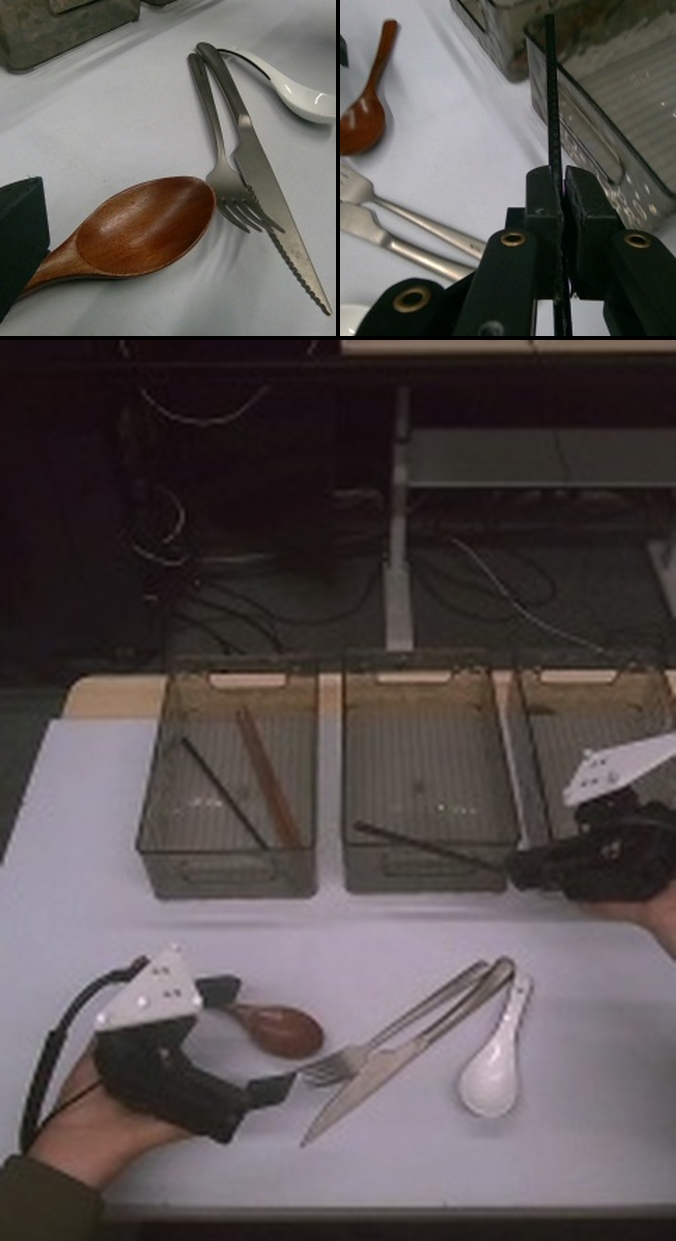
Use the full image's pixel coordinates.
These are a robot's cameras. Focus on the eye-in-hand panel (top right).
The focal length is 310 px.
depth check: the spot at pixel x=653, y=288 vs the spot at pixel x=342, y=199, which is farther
spot at pixel x=342, y=199
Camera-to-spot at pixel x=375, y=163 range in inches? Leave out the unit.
10.2
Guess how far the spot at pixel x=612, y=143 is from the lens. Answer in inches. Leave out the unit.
6.4
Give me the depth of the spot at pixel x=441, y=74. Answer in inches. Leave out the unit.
12.0
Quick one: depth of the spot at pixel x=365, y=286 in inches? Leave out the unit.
8.2
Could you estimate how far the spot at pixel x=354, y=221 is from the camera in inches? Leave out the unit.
9.1
